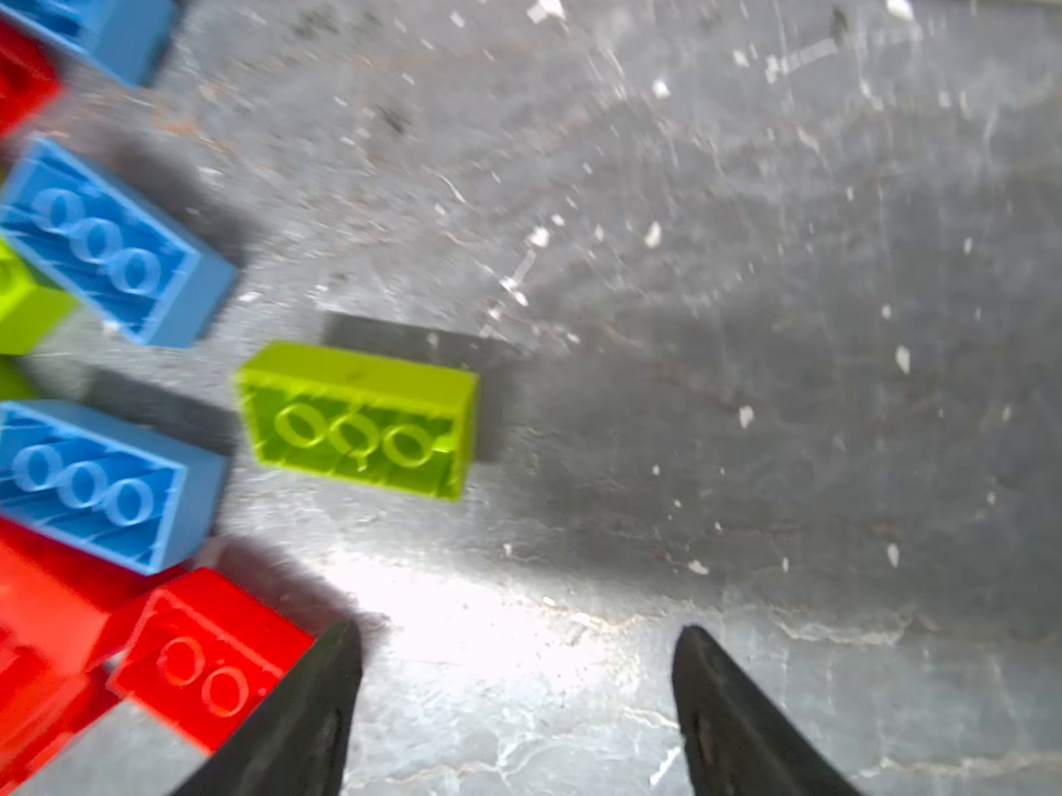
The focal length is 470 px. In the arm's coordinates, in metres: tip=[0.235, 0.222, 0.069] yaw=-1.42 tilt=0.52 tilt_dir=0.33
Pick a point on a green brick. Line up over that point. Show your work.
Green brick: pixel (354, 417)
Spot straight below the gripper: (533, 552)
Error right in the image ≈ -0.049 m
Error up in the image ≈ 0.042 m
Image right, in the arm's axes = (cos(yaw), sin(yaw)) = (cos(-1.42), sin(-1.42)) = (0.150, -0.989)
Image up, in the arm's axes = (-sin(yaw), cos(yaw)) = (0.989, 0.150)
Move = error right × image right + error up × image up = -0.049 × (0.150, -0.989) + 0.042 × (0.989, 0.150) = (0.034, 0.055) m
Target = tip + move = (0.235, 0.222) + (0.034, 0.055) = (0.269, 0.277) m
Length of the move = √(0.034² + 0.055²) = 0.065 m
Lined up before moving (within 0.02 m)? 0.065 ≥ 0.02, so no
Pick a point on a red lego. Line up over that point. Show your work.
Red lego: pixel (214, 649)
Spot straight below the gripper: (533, 552)
Error right in the image ≈ -0.094 m
Error up in the image ≈ -0.023 m
Image right, in the arm's axes = (cos(yaw), sin(yaw)) = (cos(-1.42), sin(-1.42)) = (0.150, -0.989)
Image up, in the arm's axes = (-sin(yaw), cos(yaw)) = (0.989, 0.150)
Move = error right × image right + error up × image up = -0.094 × (0.150, -0.989) + (-0.023) × (0.989, 0.150) = (-0.037, 0.090) m
Target = tip + move = (0.235, 0.222) + (-0.037, 0.090) = (0.198, 0.312) m
Length of the move = √((-0.037)² + 0.090²) = 0.097 m
Lined up before moving (within 0.02 m)? 0.097 ≥ 0.02, so no
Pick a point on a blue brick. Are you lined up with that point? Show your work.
Blue brick: pixel (80, 225)
Spot straight below the gripper: (533, 552)
Error right in the image ≈ -0.143 m
Error up in the image ≈ 0.099 m
Image right, in the arm's axes = (cos(yaw), sin(yaw)) = (cos(-1.42), sin(-1.42)) = (0.150, -0.989)
Image up, in the arm's axes = (-sin(yaw), cos(yaw)) = (0.989, 0.150)
Move = error right × image right + error up × image up = -0.143 × (0.150, -0.989) + 0.099 × (0.989, 0.150) = (0.076, 0.156) m
Target = tip + move = (0.235, 0.222) + (0.076, 0.156) = (0.311, 0.378) m
Length of the move = √(0.076² + 0.156²) = 0.174 m
Lined up (within 0.02 m)? 0.174 ≥ 0.02, so no
